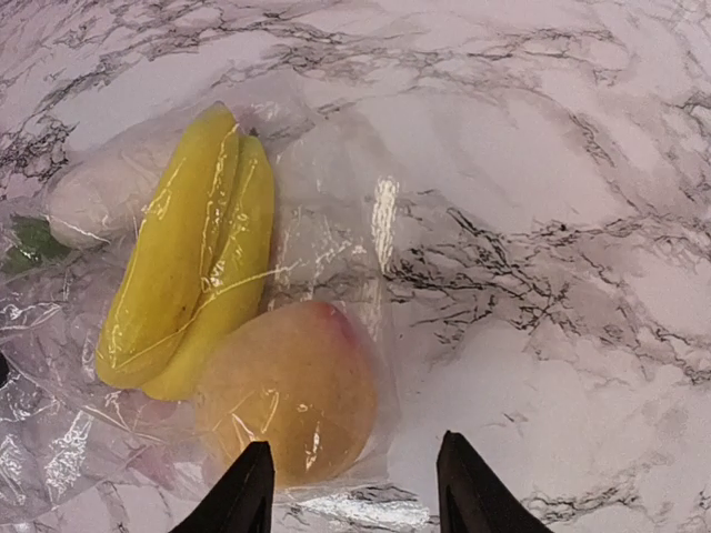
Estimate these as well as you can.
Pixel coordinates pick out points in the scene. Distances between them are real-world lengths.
- distance between the spot at (496,341) and the spot at (438,92): 15 centimeters
- proximity winner the spot at (459,475) vs the spot at (104,335): The spot at (459,475)
- farthest of the spot at (350,78) and the spot at (496,341): The spot at (350,78)
